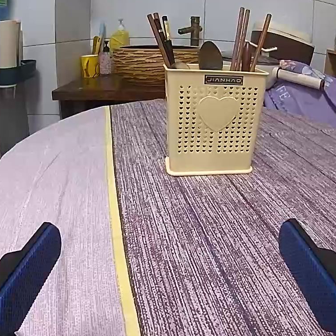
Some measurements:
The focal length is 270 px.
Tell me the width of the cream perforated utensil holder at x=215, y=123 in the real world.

130 millimeters.

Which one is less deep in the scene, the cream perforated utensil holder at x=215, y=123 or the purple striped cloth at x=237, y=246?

The purple striped cloth.

